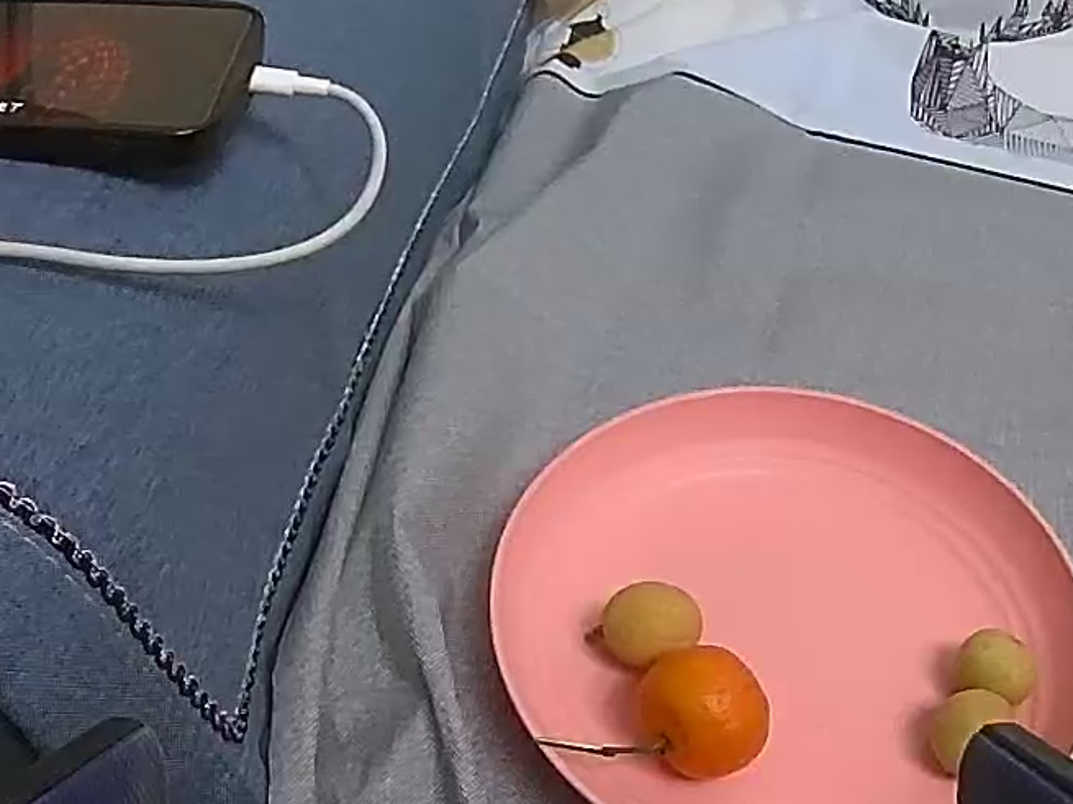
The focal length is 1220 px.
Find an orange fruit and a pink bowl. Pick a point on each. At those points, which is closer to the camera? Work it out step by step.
Orange fruit: at (698, 700), depth ≈ 33.8 cm
Pink bowl: at (834, 536), depth ≈ 42.0 cm
Depths: 33.8 < 42.0
Answer: orange fruit
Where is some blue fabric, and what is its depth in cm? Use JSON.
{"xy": [171, 426], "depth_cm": 29.4}
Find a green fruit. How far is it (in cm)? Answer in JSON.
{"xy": [990, 662], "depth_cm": 36.6}
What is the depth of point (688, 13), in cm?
69.8
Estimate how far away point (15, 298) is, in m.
0.275
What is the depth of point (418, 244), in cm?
48.5
